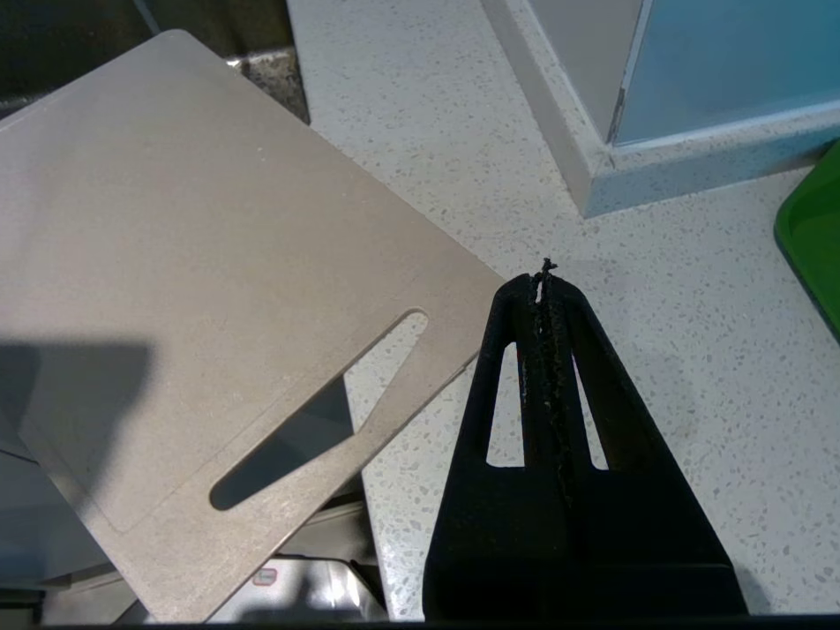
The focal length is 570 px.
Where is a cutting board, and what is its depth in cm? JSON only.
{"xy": [174, 260], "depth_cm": 35.1}
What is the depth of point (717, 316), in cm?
33.8
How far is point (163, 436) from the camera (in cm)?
30.0
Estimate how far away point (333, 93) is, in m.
0.421
